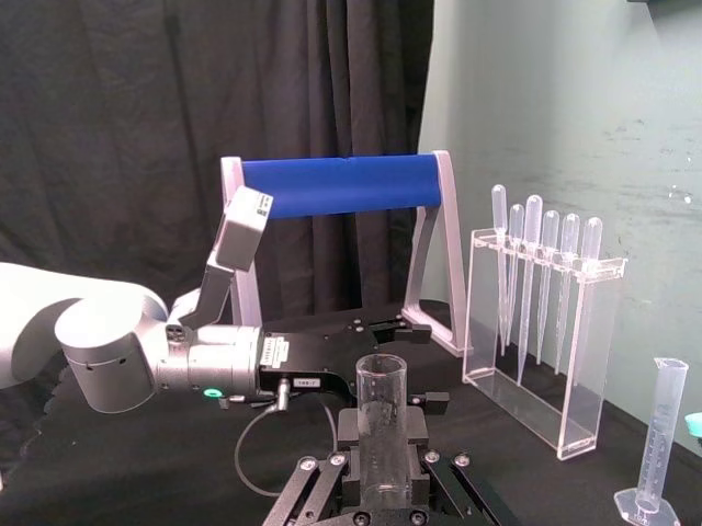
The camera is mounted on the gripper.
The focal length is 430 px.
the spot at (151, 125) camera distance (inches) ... 41.5
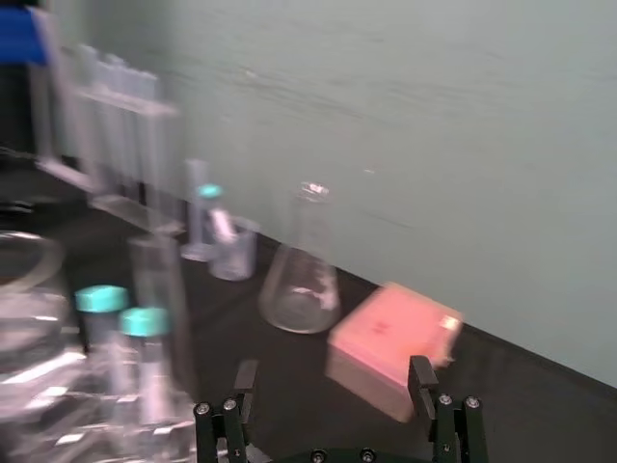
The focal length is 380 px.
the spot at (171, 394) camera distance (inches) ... 11.8
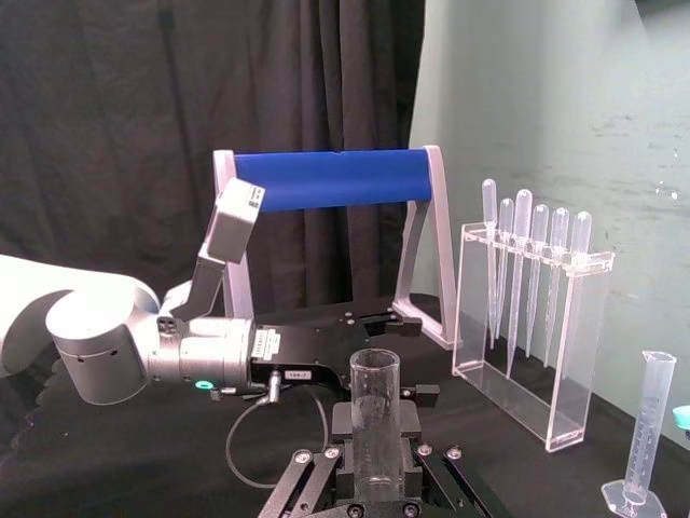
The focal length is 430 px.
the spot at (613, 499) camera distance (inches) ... 13.6
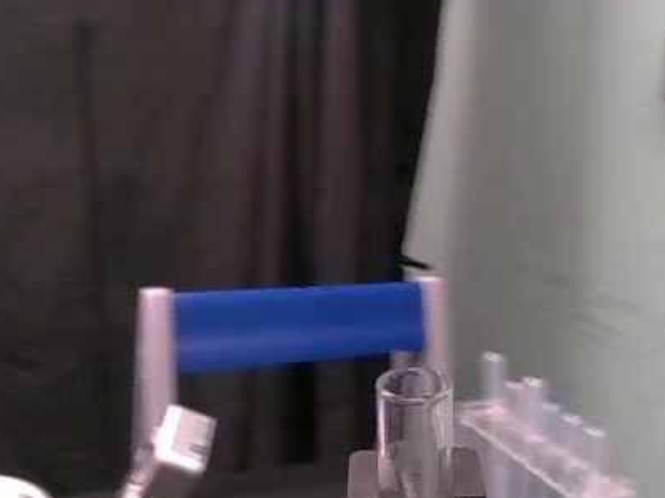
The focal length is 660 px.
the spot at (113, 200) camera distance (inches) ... 47.4
